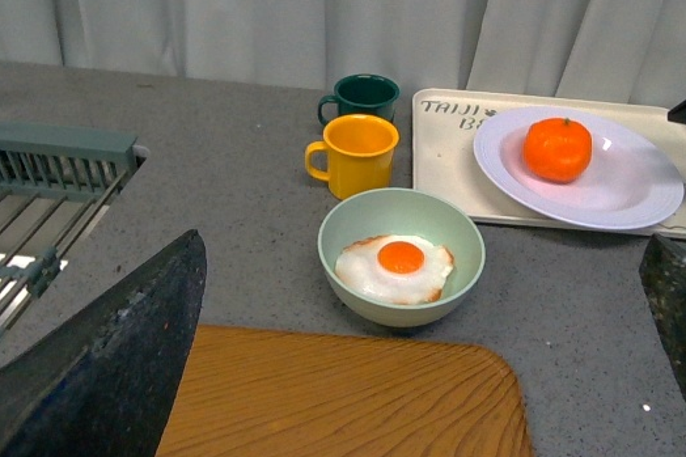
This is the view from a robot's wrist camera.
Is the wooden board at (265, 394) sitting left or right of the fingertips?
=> left
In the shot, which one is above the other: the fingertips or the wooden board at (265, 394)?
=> the fingertips
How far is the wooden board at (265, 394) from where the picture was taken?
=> 13.9 inches
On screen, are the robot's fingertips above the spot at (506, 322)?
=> yes
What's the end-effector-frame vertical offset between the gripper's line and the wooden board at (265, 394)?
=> 9.9 inches down
